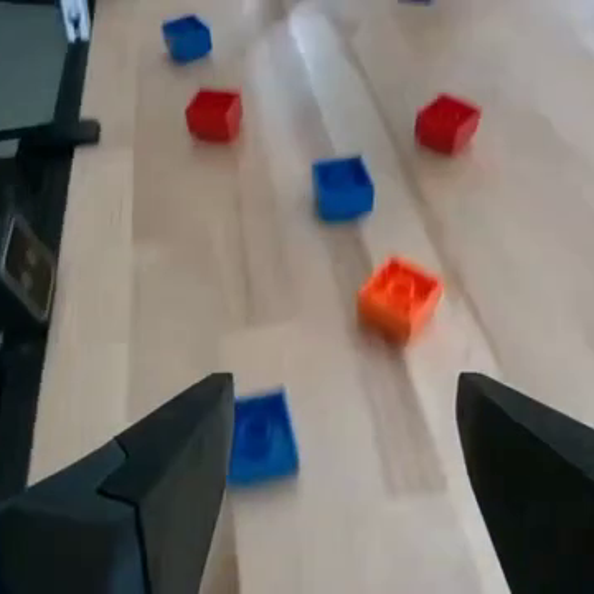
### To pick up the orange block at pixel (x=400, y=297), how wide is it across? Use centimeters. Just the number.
3.9

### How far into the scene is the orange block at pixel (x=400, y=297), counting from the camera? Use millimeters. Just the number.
268

